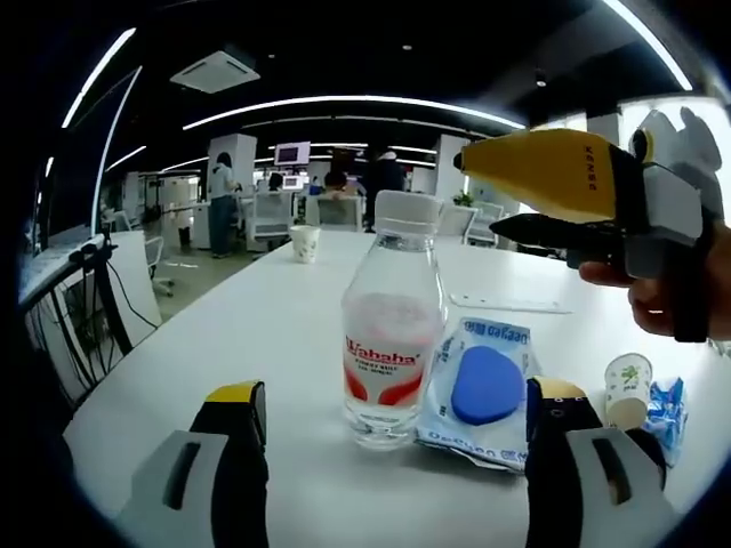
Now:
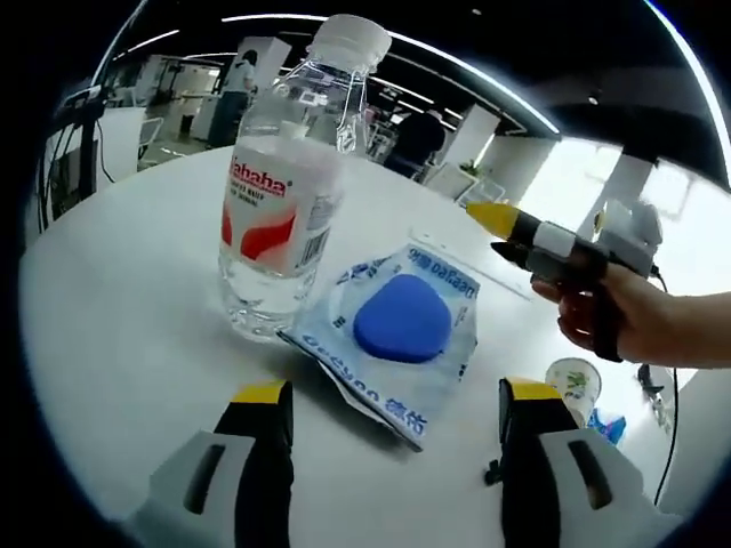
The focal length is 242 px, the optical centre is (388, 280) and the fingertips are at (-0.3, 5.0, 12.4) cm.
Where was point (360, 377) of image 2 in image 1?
[476, 444]
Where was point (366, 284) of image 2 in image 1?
[445, 369]
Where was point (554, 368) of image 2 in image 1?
[609, 370]
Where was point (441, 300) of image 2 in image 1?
[505, 357]
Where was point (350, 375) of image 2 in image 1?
[470, 447]
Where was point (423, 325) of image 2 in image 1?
[501, 384]
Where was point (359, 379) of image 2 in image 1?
[477, 446]
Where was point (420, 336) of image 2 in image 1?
[503, 393]
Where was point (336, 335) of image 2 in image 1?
[446, 421]
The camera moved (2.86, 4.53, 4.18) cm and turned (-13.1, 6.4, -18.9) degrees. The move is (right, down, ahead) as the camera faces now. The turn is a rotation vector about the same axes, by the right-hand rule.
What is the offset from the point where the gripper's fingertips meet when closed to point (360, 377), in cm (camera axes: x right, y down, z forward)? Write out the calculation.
In image 1: (476, 444)
Lens distortion: too large to triangulate
Depth: about 14.1 cm
Right of the camera: about -1.7 cm
Down from the camera: about 6.0 cm
Offset = (right, down, depth) - fingertips = (-1.7, 6.0, 14.1) - (-0.3, 5.0, 12.4) = (-1.4, 1.0, 1.7) cm
Would closing now pinch that exact spot? no
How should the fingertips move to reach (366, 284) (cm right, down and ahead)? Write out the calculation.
In image 1: (445, 369)
Lens distortion: too large to triangulate
Depth: about 21.7 cm
Right of the camera = (x - centre x) * depth / focal length = (366 - 388) * 21.7 / 242 = -2.0 cm
Down from the camera = (y - centre y) * depth / focal length = (284 - 280) * 21.7 / 242 = 0.4 cm
Offset = (right, down, depth) - fingertips = (-2.0, 0.4, 21.7) - (-0.3, 5.0, 12.4) = (-1.7, -4.6, 9.3) cm
Would closing now pinch that exact spot? no
